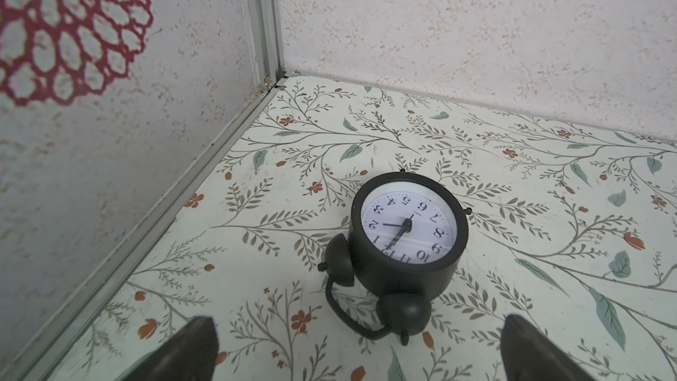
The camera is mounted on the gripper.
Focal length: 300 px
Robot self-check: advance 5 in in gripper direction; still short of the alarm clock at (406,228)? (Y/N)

N

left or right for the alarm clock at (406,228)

Right

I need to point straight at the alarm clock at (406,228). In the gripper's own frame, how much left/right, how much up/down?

Right by 1.0 in / down by 1.5 in

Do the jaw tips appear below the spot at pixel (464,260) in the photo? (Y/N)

Y

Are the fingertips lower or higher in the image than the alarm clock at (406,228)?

Lower

